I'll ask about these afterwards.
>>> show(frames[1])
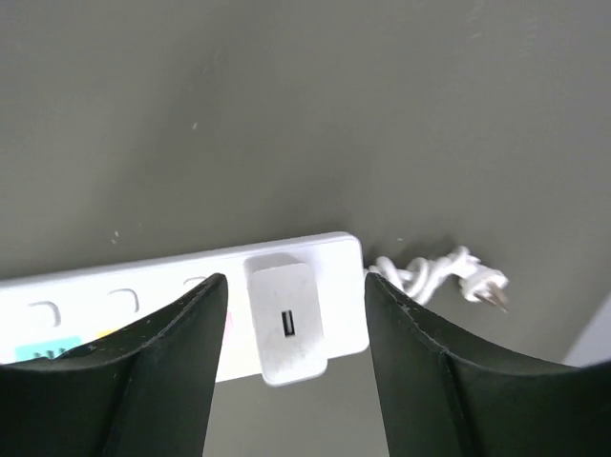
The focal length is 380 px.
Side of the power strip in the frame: left.
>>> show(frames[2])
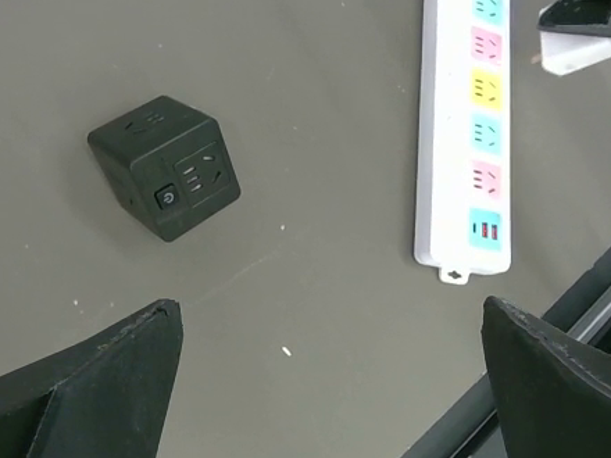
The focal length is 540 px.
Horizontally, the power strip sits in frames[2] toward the right.
